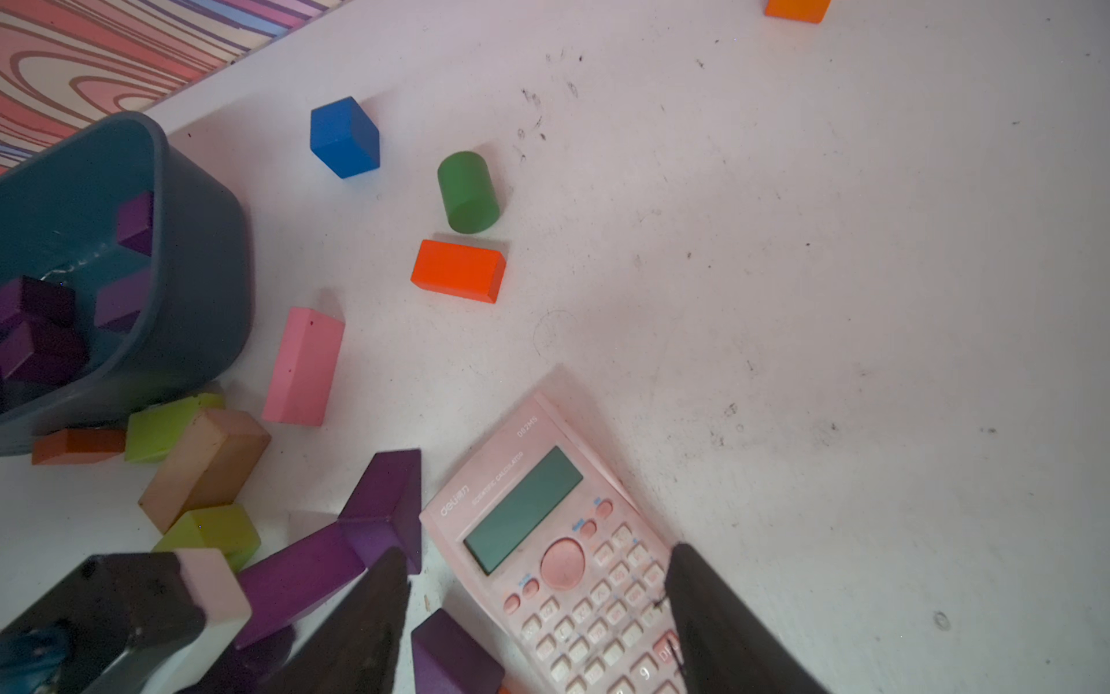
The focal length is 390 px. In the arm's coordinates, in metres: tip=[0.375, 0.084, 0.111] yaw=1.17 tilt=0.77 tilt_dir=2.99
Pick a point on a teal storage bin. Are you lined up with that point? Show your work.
Teal storage bin: pixel (187, 297)
Where the gripper would land if it went straight down: (582, 522)
Gap right in the image ≈ -0.212 m
Gap up in the image ≈ 0.105 m
Image right, in the arm's axes = (cos(yaw), sin(yaw)) = (cos(1.17), sin(1.17)) = (0.390, 0.921)
Image up, in the arm's axes = (-sin(yaw), cos(yaw)) = (-0.921, 0.390)
Move = gap right × image right + gap up × image up = -0.212 × (0.390, 0.921) + 0.105 × (-0.921, 0.390) = (-0.179, -0.154) m
Goal = tip + move = (0.375, 0.084) + (-0.179, -0.154) = (0.196, -0.070) m
Distance to move = √((-0.179)² + (-0.154)²) = 0.236 m
Lined up (within 0.02 m)? 0.236 ≥ 0.02, so no
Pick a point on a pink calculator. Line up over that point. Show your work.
Pink calculator: pixel (541, 533)
Where the gripper would land if it went straight down: (582, 522)
Gap right in the image ≈ -0.018 m
Gap up in the image ≈ -0.006 m
Image right, in the arm's axes = (cos(yaw), sin(yaw)) = (cos(1.17), sin(1.17)) = (0.390, 0.921)
Image up, in the arm's axes = (-sin(yaw), cos(yaw)) = (-0.921, 0.390)
Move = gap right × image right + gap up × image up = -0.018 × (0.390, 0.921) + (-0.006) × (-0.921, 0.390) = (-0.001, -0.019) m
Goal = tip + move = (0.375, 0.084) + (-0.001, -0.019) = (0.374, 0.065) m
Distance to move = √((-0.001)² + (-0.019)²) = 0.019 m
Lined up before the move (within 0.02 m)? 0.019 < 0.02, so yes
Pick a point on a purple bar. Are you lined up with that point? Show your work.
Purple bar: pixel (298, 576)
Where the gripper would land if it went straight down: (582, 522)
Gap right in the image ≈ -0.142 m
Gap up in the image ≈ -0.029 m
Image right, in the arm's axes = (cos(yaw), sin(yaw)) = (cos(1.17), sin(1.17)) = (0.390, 0.921)
Image up, in the arm's axes = (-sin(yaw), cos(yaw)) = (-0.921, 0.390)
Move = gap right × image right + gap up × image up = -0.142 × (0.390, 0.921) + (-0.029) × (-0.921, 0.390) = (-0.029, -0.142) m
Goal = tip + move = (0.375, 0.084) + (-0.029, -0.142) = (0.346, -0.058) m
Distance to move = √((-0.029)² + (-0.142)²) = 0.145 m
Lined up (within 0.02 m)? 0.145 ≥ 0.02, so no
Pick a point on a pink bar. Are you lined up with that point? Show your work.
Pink bar: pixel (298, 384)
Where the gripper would land if it went straight down: (582, 522)
Gap right in the image ≈ -0.155 m
Gap up in the image ≈ 0.063 m
Image right, in the arm's axes = (cos(yaw), sin(yaw)) = (cos(1.17), sin(1.17)) = (0.390, 0.921)
Image up, in the arm's axes = (-sin(yaw), cos(yaw)) = (-0.921, 0.390)
Move = gap right × image right + gap up × image up = -0.155 × (0.390, 0.921) + 0.063 × (-0.921, 0.390) = (-0.118, -0.118) m
Goal = tip + move = (0.375, 0.084) + (-0.118, -0.118) = (0.257, -0.034) m
Distance to move = √((-0.118)² + (-0.118)²) = 0.167 m
Lined up (within 0.02 m)? 0.167 ≥ 0.02, so no
